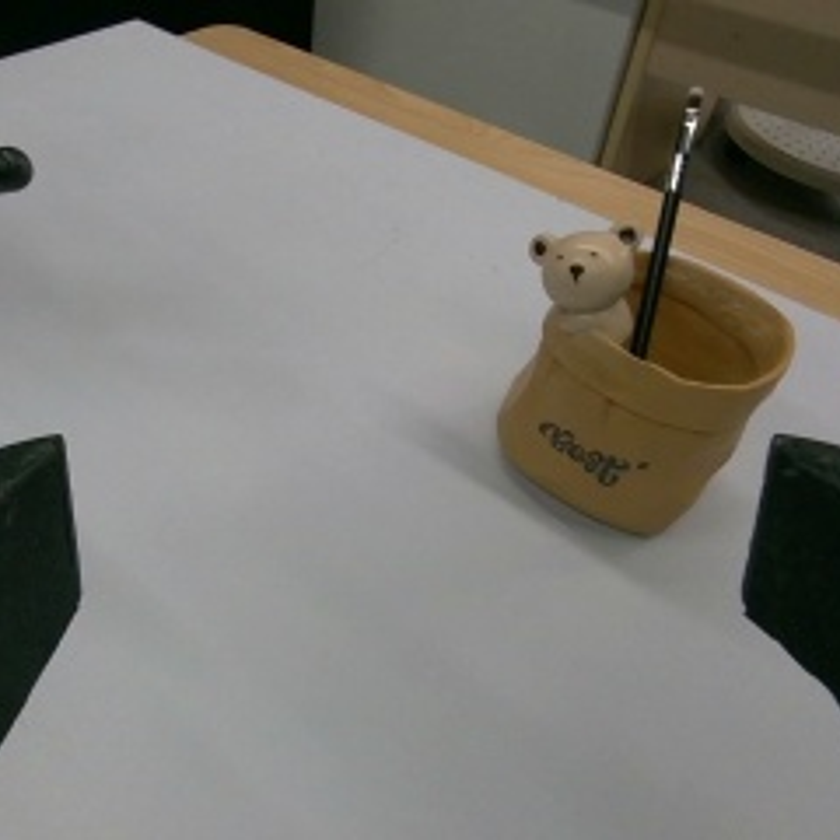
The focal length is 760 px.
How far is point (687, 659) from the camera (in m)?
0.246
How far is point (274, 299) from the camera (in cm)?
37.1
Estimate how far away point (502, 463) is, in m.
0.303
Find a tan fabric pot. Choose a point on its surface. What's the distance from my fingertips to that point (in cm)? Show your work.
Where the fingertips would meet: at (401, 463), depth ≈ 11.2 cm
Tan fabric pot: at (617, 425), depth ≈ 24.9 cm
Forward = object depth − fingertip depth = 24.9 − 11.2 = 13.7 cm
Right of the fingertips ≈ 8.2 cm
Down from the fingertips ≈ -0.4 cm
Total distance = √(forward² + right² + down²) = √(13.7² + 8.2² + (-0.4)²) = 16.0 cm
